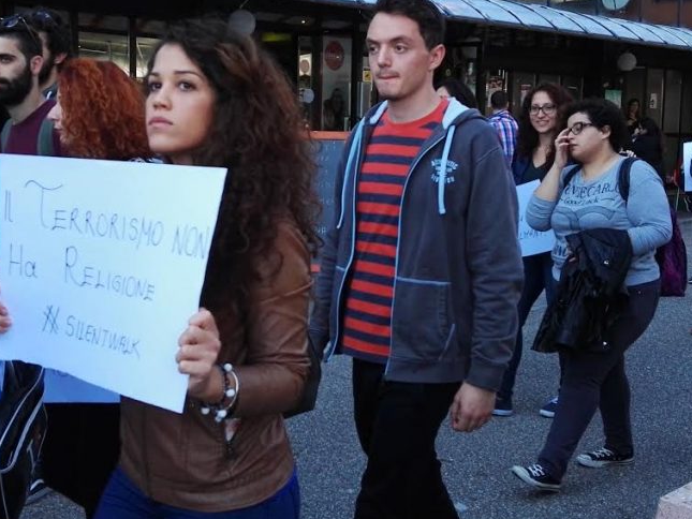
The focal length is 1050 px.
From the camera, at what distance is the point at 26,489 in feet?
8.29

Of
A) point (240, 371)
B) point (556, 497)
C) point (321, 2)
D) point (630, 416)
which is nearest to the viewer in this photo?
point (240, 371)

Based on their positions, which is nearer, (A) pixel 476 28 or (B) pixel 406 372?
(B) pixel 406 372

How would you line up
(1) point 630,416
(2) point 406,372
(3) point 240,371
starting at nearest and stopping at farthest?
(3) point 240,371 < (2) point 406,372 < (1) point 630,416

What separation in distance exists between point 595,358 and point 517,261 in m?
1.70

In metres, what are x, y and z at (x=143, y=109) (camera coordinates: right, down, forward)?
(-0.60, -0.44, 3.08)

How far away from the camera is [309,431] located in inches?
221

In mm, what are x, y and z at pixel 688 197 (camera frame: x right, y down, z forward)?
(5329, -961, 16416)

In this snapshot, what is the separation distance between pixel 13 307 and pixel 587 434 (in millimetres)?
4177

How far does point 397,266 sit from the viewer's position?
307cm

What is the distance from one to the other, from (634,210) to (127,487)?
10.5 feet

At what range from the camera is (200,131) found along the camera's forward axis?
2072mm

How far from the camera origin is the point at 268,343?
2058mm

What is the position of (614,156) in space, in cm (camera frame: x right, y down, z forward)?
(126, -49, 494)

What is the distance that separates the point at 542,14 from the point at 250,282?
1561 cm

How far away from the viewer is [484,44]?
60.2ft

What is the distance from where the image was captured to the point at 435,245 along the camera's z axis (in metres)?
3.01

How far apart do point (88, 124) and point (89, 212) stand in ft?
3.23

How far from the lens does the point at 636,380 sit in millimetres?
6980

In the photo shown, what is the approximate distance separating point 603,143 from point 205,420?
328cm

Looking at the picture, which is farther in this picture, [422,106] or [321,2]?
[321,2]

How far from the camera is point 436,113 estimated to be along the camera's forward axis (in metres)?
3.17

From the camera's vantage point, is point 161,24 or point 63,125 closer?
point 63,125
